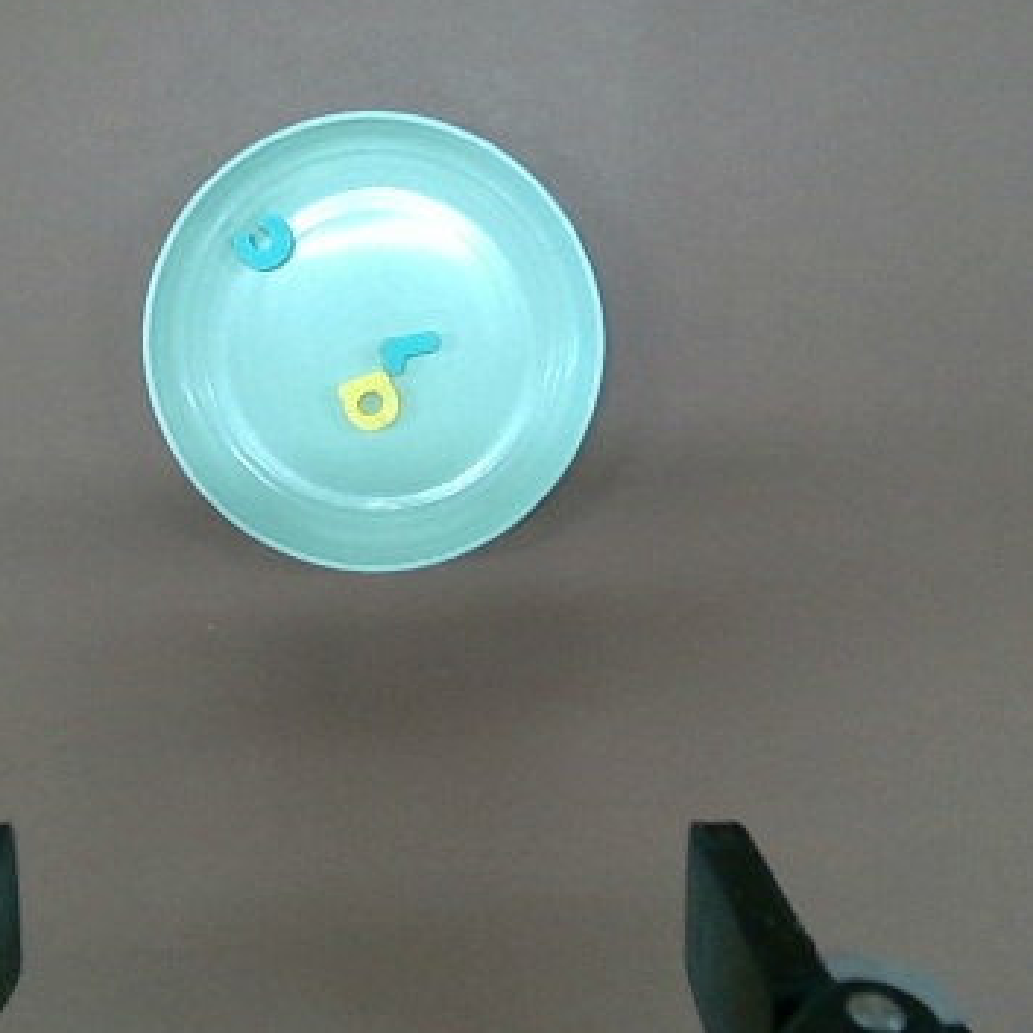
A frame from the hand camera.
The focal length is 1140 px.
### The green plate — how wide is it in reality?
For the green plate, the width is 19.6 centimeters.

### Estimate the distance between the camera and the green plate.
From the lens, the green plate is about 50.7 centimeters away.

